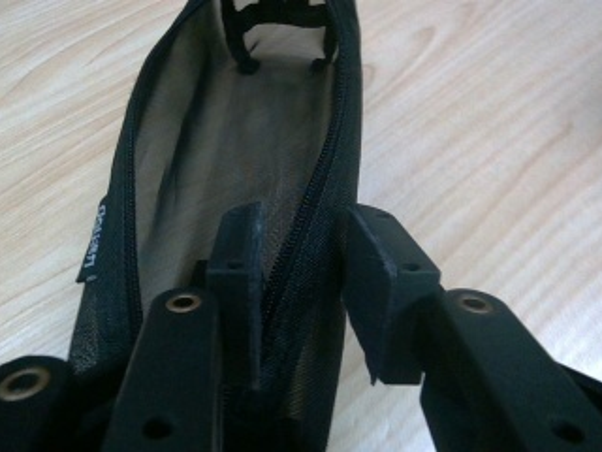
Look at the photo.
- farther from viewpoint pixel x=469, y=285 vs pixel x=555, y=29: Pixel x=555, y=29
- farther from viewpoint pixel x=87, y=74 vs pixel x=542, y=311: Pixel x=87, y=74
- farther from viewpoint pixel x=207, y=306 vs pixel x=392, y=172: Pixel x=392, y=172
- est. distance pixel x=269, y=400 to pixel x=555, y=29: 27.5 centimeters
